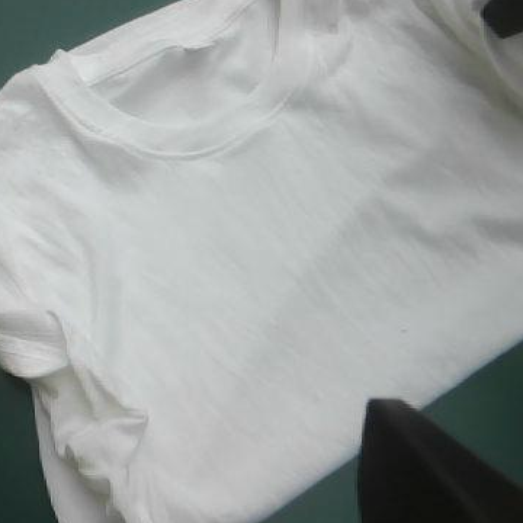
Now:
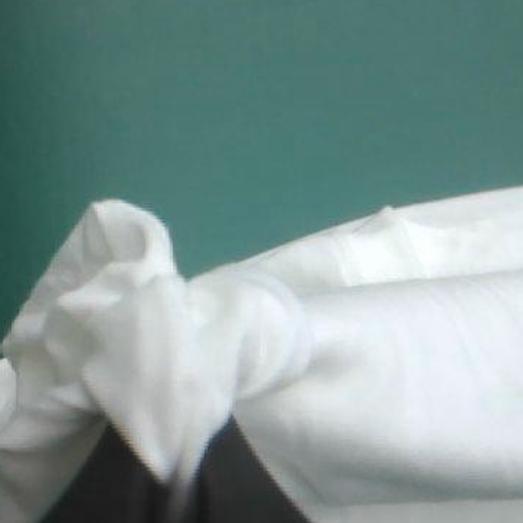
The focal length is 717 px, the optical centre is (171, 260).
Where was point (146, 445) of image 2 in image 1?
moved
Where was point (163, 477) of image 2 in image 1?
moved
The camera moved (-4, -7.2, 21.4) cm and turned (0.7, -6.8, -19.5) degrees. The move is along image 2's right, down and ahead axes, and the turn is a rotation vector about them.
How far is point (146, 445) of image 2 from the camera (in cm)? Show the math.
Match in image 1: it moved, so can't triangulate
Depth by eye ≈ 9.7 cm
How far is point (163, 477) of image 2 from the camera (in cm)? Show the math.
Match in image 1: it moved, so can't triangulate
Depth by eye ≈ 9.8 cm
